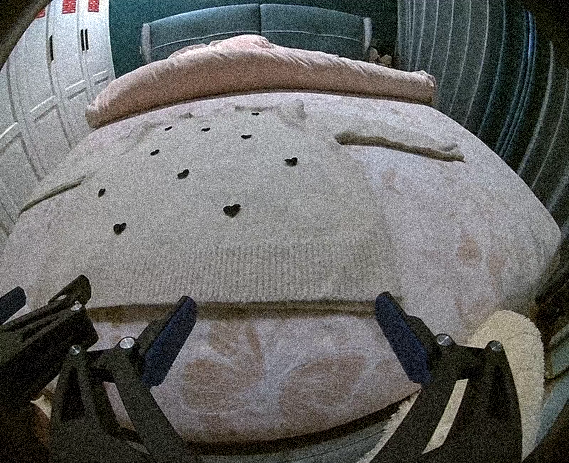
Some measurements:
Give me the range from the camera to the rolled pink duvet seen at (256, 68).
65.3 cm.
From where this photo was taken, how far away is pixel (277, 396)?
12.8 cm.
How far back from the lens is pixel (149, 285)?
17.8 cm.
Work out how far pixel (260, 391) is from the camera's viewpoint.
13.0 cm.
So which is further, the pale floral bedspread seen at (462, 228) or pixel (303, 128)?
Pixel (303, 128).
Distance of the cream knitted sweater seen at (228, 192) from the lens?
25.0 cm.
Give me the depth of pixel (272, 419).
11.6 cm.
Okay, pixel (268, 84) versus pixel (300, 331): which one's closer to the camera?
Pixel (300, 331).
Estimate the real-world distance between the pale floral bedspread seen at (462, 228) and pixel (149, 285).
39.5 cm.
